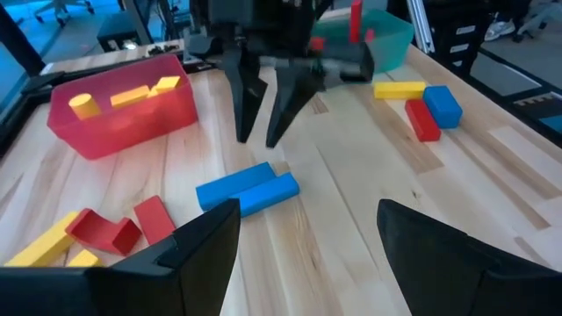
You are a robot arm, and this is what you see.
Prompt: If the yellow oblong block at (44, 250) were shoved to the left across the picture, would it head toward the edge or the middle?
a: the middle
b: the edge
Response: b

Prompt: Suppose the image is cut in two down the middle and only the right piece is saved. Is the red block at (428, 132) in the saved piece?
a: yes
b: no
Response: a

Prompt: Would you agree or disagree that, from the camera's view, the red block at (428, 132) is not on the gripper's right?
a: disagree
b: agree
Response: a

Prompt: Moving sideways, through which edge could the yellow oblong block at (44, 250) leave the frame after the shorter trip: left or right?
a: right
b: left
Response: b

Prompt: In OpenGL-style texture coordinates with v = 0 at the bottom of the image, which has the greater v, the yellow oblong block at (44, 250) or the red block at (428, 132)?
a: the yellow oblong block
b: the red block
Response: b

